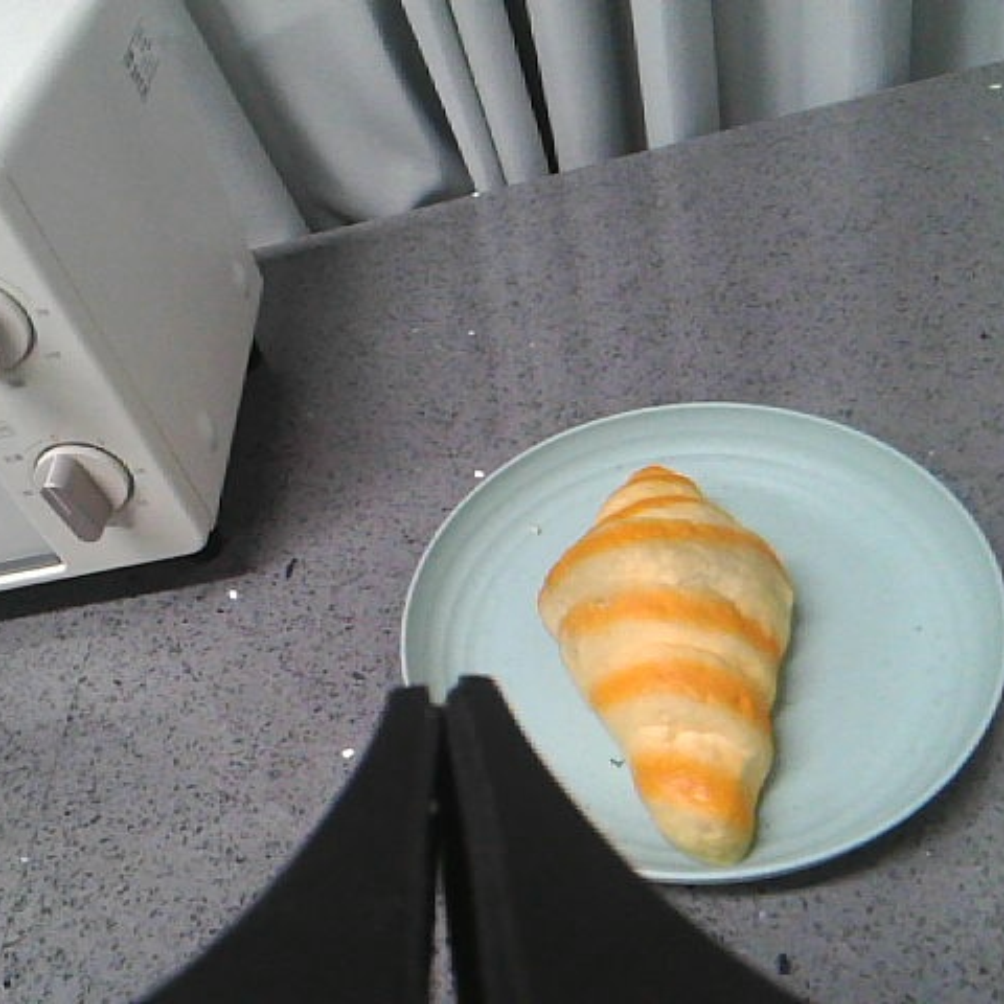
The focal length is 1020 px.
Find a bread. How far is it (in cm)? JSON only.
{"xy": [666, 607], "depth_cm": 32.5}
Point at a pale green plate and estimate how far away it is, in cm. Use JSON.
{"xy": [904, 626], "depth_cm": 34.8}
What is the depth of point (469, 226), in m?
0.627
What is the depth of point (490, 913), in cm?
7.0
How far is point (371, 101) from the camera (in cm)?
64.3
